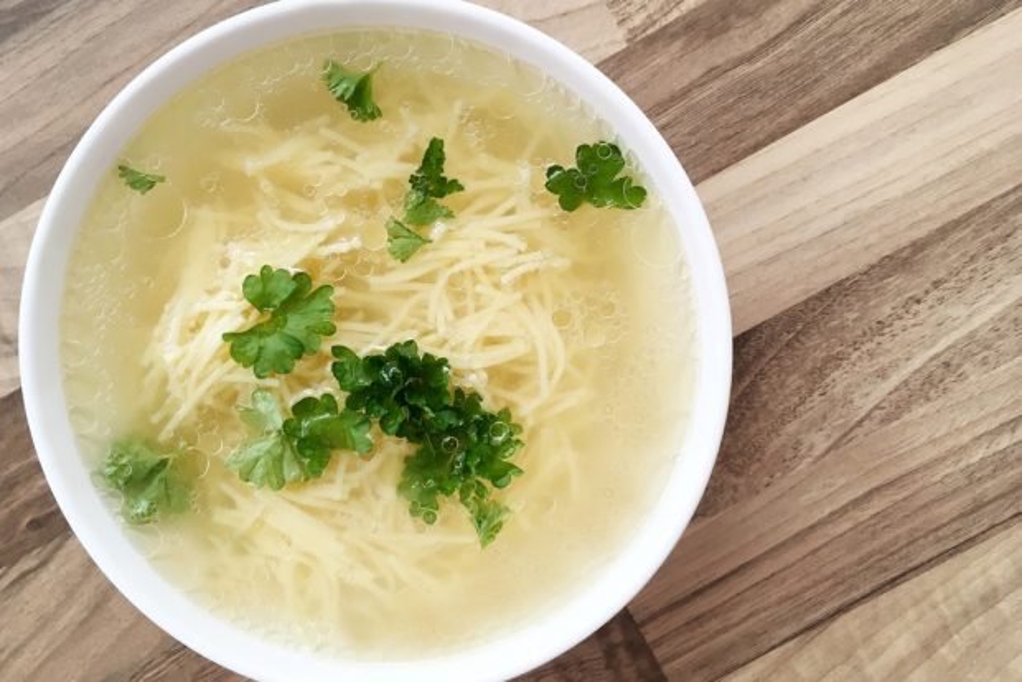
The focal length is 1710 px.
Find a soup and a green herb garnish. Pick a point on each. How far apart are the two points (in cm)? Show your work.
Soup: pixel (447, 297), depth ≈ 35.4 cm
Green herb garnish: pixel (435, 430), depth ≈ 34.5 cm
Difference in the image plane ≈ 2.7 cm
Depth difference = 35.4 - 34.5 = 0.9 cm
Total distance = √(difference in the image plane² + depth difference²) = √(2.7² + 0.9²) = 2.8 cm
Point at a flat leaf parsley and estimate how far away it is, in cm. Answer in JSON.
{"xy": [295, 439], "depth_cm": 34.8}
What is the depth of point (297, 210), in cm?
35.7
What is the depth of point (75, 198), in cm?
34.5
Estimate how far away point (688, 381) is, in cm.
35.8
